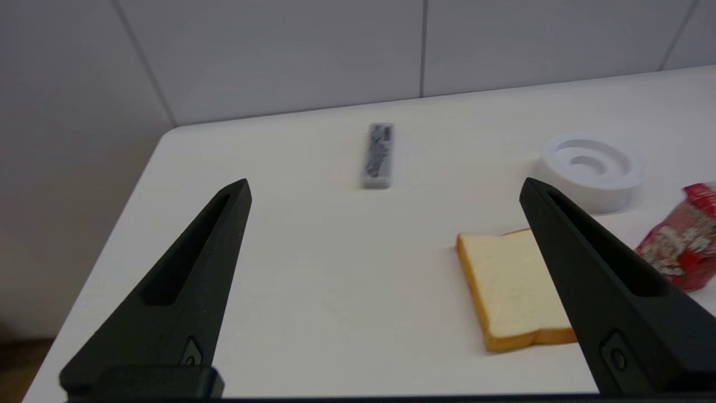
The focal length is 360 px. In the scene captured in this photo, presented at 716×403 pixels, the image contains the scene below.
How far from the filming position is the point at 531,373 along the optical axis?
0.272 metres

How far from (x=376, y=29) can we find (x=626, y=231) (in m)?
0.399

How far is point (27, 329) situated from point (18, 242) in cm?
36.7

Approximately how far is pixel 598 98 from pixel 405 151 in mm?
328

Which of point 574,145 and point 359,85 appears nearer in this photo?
point 574,145

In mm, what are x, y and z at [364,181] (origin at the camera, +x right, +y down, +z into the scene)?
(2, -30, 435)

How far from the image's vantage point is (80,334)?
32.3cm

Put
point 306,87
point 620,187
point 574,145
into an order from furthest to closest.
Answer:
point 306,87 > point 574,145 > point 620,187

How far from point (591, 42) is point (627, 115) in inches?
5.28

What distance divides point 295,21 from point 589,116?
1.439ft

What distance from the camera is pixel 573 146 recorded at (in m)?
0.430

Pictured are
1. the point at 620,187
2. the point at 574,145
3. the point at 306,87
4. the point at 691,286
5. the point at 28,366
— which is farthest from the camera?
the point at 28,366

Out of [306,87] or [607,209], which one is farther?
[306,87]

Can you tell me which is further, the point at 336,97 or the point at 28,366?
the point at 28,366

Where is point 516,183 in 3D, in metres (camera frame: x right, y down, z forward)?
(0.181, -0.027, 0.426)

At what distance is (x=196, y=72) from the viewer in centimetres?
52.1

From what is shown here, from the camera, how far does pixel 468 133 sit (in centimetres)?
50.7

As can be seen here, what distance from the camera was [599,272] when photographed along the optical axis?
8.2cm

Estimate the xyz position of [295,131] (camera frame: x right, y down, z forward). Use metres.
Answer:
(-0.103, -0.112, 0.542)

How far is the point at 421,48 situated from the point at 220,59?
0.293m

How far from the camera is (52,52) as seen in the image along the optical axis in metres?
0.482

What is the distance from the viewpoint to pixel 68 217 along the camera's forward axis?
2.215 ft

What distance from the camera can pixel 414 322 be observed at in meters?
0.309
